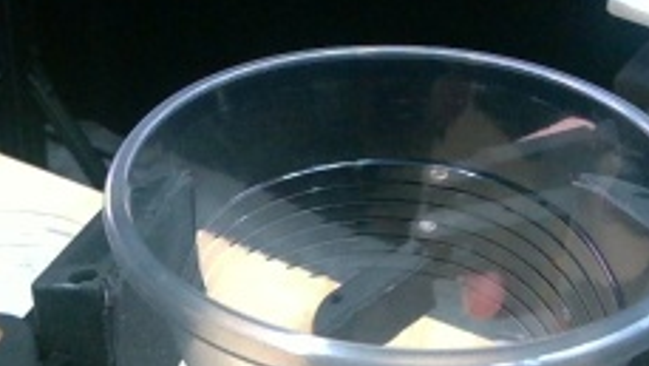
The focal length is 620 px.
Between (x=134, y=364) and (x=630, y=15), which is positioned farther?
(x=630, y=15)

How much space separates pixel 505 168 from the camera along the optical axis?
12.3cm

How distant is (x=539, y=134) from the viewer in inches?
4.42

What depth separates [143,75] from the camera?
1419 mm

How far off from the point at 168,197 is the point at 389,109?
0.056m

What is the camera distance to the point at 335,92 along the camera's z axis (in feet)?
0.416

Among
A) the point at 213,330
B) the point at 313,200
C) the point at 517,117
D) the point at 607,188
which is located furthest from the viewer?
the point at 313,200

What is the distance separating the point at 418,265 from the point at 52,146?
1.586m

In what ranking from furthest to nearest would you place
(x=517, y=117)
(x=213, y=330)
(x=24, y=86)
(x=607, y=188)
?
(x=24, y=86) > (x=517, y=117) > (x=607, y=188) > (x=213, y=330)

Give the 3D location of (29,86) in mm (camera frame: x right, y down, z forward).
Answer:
(-658, -215, 1375)

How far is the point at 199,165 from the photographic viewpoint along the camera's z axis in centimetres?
10.4

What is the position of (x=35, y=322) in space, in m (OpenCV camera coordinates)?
(-0.035, 0.017, 0.074)

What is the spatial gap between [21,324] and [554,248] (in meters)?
0.089

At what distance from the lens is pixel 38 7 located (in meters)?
1.437

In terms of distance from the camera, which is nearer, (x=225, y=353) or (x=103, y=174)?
(x=225, y=353)

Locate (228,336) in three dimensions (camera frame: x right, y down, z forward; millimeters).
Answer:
(-10, 15, 61)

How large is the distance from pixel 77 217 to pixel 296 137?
379mm

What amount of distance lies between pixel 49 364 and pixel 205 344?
22mm

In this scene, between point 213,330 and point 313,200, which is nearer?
point 213,330

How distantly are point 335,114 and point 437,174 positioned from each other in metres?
0.027

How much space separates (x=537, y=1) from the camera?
38.44 inches

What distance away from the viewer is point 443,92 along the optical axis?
0.125m

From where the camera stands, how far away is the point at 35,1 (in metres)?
1.329
